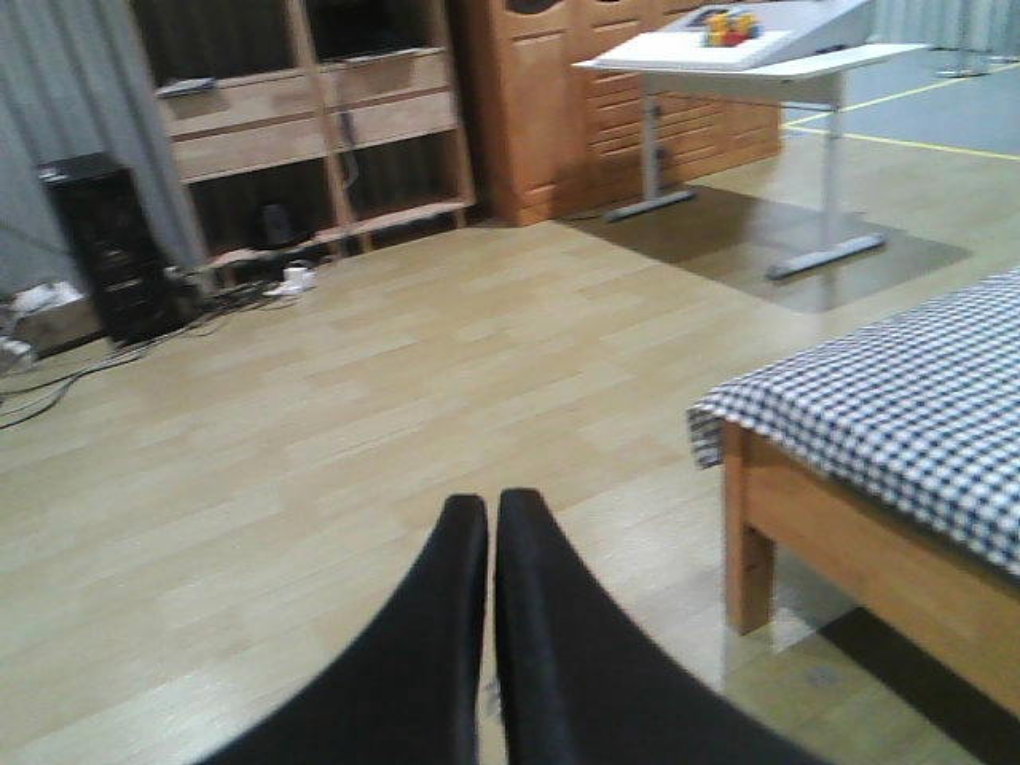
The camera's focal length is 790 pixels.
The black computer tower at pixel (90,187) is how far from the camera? 257.6 centimeters.
